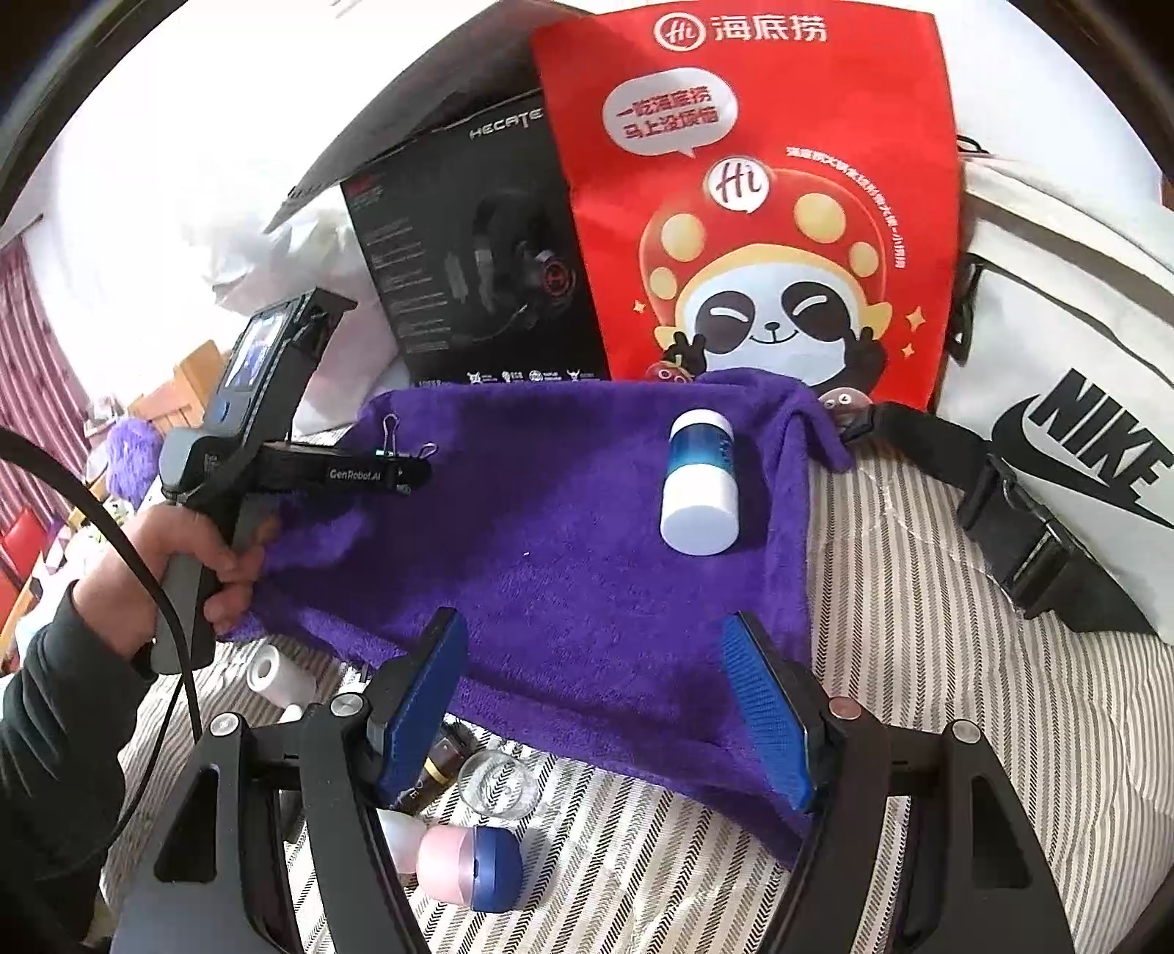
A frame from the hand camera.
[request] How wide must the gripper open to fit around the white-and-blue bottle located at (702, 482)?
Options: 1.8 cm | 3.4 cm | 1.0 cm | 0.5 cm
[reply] 3.4 cm
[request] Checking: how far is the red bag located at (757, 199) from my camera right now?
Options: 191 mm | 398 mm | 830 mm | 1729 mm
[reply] 191 mm
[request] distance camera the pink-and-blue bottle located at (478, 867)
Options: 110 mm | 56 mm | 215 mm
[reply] 110 mm
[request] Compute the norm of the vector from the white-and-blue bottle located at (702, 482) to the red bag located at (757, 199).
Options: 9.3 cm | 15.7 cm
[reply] 15.7 cm
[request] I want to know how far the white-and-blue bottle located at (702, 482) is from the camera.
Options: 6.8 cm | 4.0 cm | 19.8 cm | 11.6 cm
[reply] 19.8 cm
